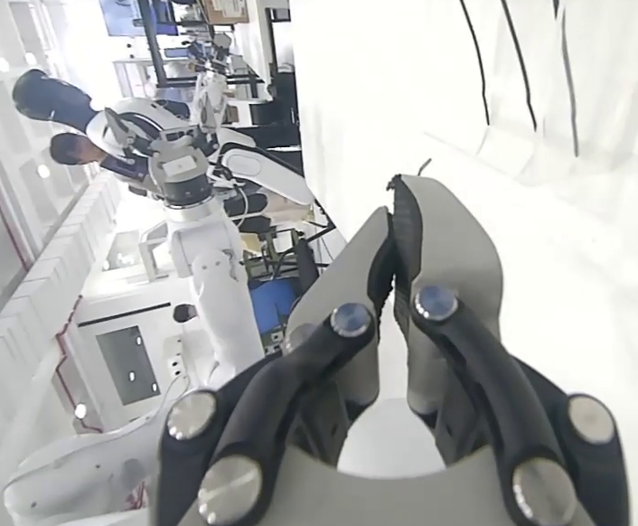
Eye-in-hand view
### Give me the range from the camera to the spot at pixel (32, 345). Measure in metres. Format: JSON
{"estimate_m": 4.934}

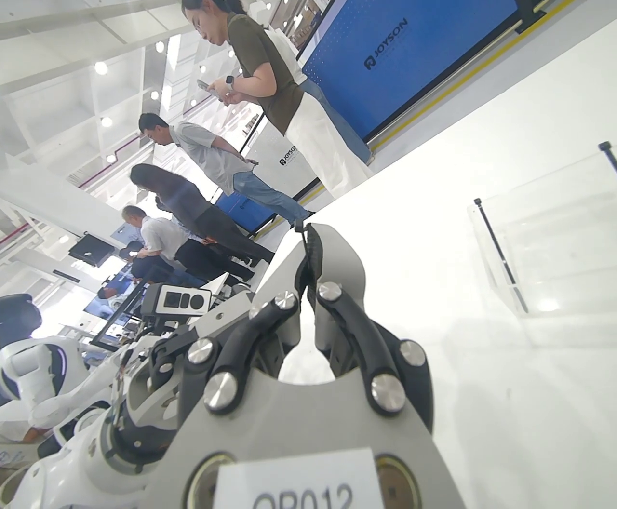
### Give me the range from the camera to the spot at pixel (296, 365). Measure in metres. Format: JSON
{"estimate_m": 0.328}

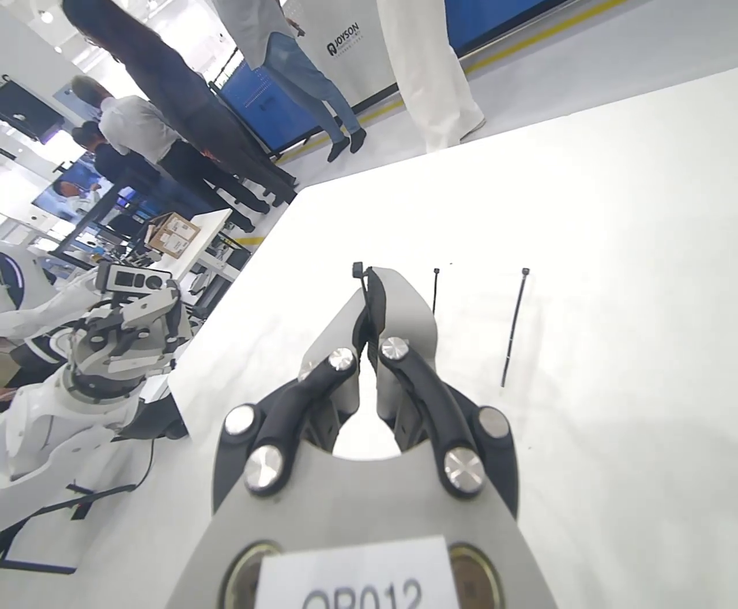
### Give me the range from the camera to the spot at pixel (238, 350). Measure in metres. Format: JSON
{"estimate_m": 0.478}

